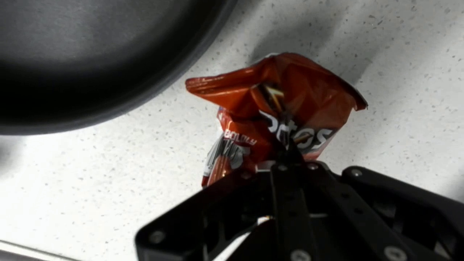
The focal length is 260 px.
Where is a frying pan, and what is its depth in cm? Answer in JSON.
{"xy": [95, 53], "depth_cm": 18.9}
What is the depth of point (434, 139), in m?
0.259
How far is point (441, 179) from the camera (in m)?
0.284
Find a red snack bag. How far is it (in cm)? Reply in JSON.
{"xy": [284, 100], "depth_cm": 14.8}
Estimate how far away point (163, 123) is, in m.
0.226
